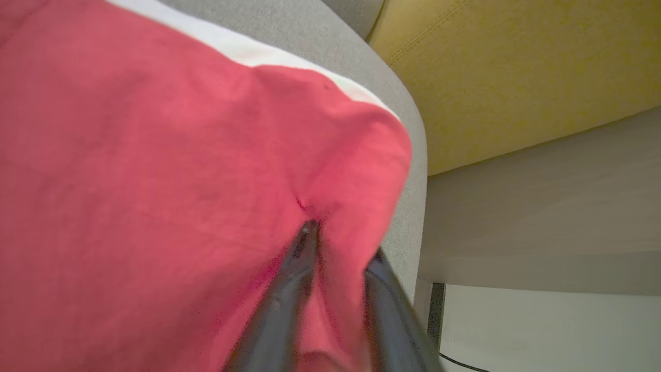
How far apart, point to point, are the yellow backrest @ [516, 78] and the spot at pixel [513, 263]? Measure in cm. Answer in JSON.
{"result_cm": 29.9}

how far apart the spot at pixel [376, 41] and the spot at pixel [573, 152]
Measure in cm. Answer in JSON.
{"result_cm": 34.8}

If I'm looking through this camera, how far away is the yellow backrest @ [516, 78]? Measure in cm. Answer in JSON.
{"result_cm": 31.2}

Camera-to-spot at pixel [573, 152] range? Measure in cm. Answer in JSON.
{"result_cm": 37.6}

